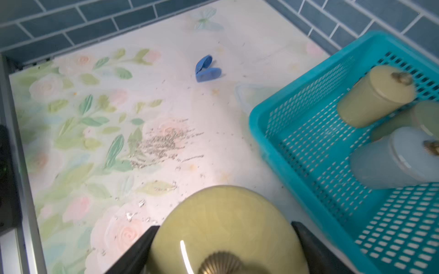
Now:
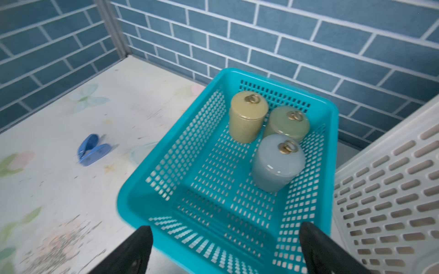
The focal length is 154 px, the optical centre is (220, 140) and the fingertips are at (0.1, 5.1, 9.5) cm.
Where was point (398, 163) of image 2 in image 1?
out of view
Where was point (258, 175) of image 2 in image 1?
[362, 163]
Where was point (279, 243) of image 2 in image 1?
[367, 235]
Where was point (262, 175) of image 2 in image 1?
[370, 164]
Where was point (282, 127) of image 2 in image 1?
[429, 125]
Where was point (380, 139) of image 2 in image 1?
out of view
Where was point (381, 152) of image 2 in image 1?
out of view
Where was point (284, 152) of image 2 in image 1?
[431, 152]
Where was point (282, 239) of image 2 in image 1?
[371, 233]
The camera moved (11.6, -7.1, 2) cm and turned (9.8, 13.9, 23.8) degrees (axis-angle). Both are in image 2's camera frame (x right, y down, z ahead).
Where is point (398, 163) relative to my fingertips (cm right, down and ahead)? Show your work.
Match in image 1: out of view, so can't triangulate
Estimated depth ≈ 20.5 cm
Right of the camera ≈ 23.8 cm
Down from the camera ≈ 2.8 cm
Offset = (right, down, depth) - fingertips = (23.8, 2.8, 20.5) - (0.1, 5.1, 9.5) = (23.7, -2.3, 11.0) cm
Between the fingers? no
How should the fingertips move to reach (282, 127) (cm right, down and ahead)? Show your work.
Match in image 1: (429, 125)
Lens distortion: small
With the camera's turn undone = (429, 125) rotated by (-9.8, -13.9, -23.8) degrees = (332, 95)
Disparity in x = 332 - 282 = 50 px
Pixels from centre = 332 - 220 = 112 px
Depth = (focal length * move right - pixels from centre * move ahead) / disparity = (154 * 11.6 - 112 * 2) / 50 = (1786.4 - 224) / 50 = 1562.4 / 50 = 31.2 cm
Right of the camera ≈ 12.5 cm
Down from the camera ≈ -2.4 cm
Offset = (right, down, depth) - fingertips = (12.5, -2.4, 31.2) - (0.1, 5.1, 9.5) = (12.4, -7.5, 21.7) cm
Between the fingers? no
